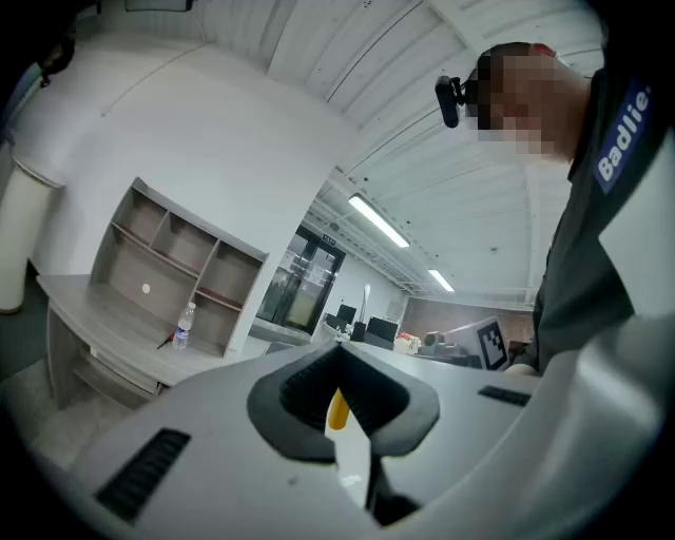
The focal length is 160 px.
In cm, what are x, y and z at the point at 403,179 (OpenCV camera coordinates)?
(83.2, -110.7, 177.4)

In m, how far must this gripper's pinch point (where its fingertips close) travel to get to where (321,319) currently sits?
4.049

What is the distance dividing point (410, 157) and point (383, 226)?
93.7 centimetres

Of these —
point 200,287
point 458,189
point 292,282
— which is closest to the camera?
point 200,287

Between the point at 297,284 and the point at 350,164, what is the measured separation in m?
2.766

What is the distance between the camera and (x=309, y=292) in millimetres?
3848

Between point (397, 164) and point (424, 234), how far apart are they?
148.0 cm

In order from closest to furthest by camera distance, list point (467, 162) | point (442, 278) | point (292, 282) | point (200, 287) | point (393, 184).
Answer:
point (200, 287) < point (467, 162) < point (393, 184) < point (442, 278) < point (292, 282)

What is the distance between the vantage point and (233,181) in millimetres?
781

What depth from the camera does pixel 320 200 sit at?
2699mm

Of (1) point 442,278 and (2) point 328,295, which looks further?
(2) point 328,295

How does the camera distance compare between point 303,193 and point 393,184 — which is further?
point 393,184

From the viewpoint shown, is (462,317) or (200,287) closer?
(200,287)

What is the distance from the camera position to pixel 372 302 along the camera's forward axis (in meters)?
4.759

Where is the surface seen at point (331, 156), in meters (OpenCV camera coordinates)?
(-0.045, -0.894, 1.129)

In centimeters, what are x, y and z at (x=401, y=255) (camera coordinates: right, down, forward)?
(151.0, -27.8, 360.0)

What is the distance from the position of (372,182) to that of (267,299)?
120.73 inches

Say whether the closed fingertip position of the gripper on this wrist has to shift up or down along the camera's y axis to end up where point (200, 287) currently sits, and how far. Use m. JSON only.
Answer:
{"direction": "down", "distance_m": 0.048}

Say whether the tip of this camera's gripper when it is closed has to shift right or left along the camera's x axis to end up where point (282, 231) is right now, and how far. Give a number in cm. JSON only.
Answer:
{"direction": "left", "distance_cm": 35.0}

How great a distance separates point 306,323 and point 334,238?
2.197 metres

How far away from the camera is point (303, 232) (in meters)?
3.747

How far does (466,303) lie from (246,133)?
18.104 ft

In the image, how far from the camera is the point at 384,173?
1.807m

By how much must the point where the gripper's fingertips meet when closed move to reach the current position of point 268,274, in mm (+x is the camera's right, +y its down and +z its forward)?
(-416, -10, 788)

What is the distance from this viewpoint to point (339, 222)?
3.116m

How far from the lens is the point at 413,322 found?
4763 mm

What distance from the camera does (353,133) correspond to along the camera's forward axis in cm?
125.0
